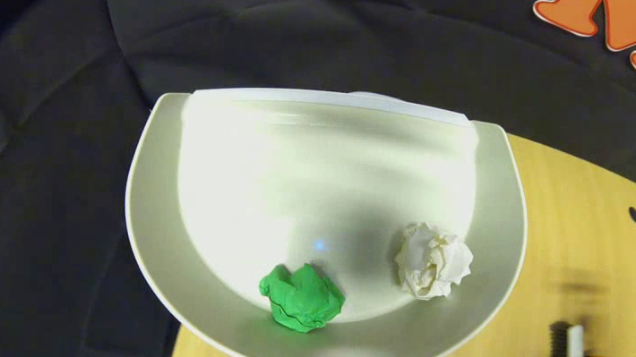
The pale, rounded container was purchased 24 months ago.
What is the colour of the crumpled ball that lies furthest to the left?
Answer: The crumpled ball furthest to the left is green.
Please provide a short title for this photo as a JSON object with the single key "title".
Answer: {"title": "Crumpled Litter in a Pale Container"}
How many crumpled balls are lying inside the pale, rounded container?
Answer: There are two crumpled balls inside the container.
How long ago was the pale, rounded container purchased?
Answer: 24 months ago
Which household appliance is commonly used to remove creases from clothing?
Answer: An iron
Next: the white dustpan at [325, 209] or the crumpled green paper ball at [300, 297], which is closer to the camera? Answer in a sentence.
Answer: For the white dustpan at [325, 209] versus the crumpled green paper ball at [300, 297], closer to the camera is the crumpled green paper ball.
